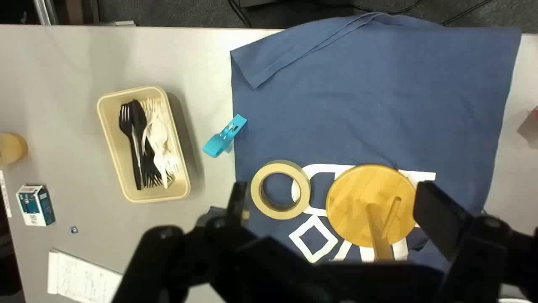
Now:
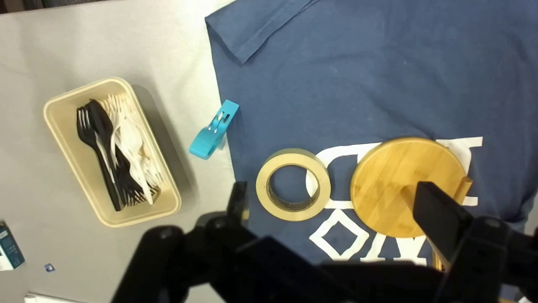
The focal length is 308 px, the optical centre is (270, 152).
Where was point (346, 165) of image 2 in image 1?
[325, 180]
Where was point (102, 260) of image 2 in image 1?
[118, 229]
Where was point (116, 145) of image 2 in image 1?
[146, 137]
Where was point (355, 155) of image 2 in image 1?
[333, 173]
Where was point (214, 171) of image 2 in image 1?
[219, 169]
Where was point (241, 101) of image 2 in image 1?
[249, 117]
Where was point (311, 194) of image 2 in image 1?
[294, 199]
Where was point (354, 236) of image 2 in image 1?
[326, 240]
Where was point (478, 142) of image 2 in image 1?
[431, 177]
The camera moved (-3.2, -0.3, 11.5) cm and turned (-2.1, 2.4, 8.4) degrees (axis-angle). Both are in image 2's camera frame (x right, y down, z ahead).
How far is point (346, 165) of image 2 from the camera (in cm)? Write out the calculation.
Match in image 1: (325, 180)
Lens distortion: small
Corrected for the turn = (325, 180) rotated by (2.1, -2.4, -8.4) degrees = (314, 161)
Shift in x = 314 - 346 = -32 px
Pixels from centre = 314 - 270 = 44 px
Depth = (focal length * move right - pixels from centre * move ahead) / shift = (308 * (-3.2) - 44 * 11.5) / (-32) = (-985.6 - 506) / (-32) = -1491.6 / (-32) = 46.6 cm
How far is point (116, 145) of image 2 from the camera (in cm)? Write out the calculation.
Match in image 1: (146, 137)
Lens distortion: small
Corrected for the turn = (146, 137) rotated by (2.1, -2.4, -8.4) degrees = (129, 145)
Shift in x = 129 - 116 = 13 px
Pixels from centre = 129 - 270 = -141 px
Depth = (focal length * move right - pixels from centre * move ahead) / shift = (308 * (-3.2) - (-141) * 11.5) / 13 = (-985.6 - (-1621.5)) / 13 = 635.9 / 13 = 48.9 cm
